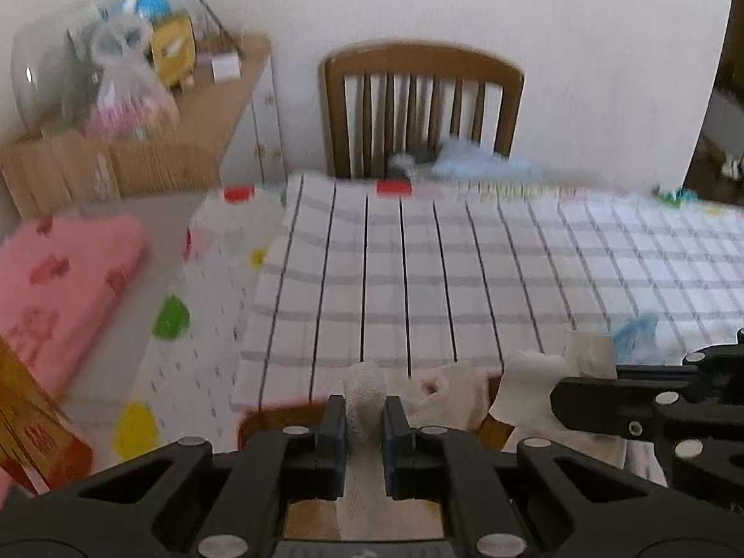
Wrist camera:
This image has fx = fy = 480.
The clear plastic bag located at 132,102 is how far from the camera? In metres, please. 0.563 m
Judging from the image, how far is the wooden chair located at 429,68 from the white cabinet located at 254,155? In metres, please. 0.447 m
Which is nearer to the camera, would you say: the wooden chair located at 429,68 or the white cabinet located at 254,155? the white cabinet
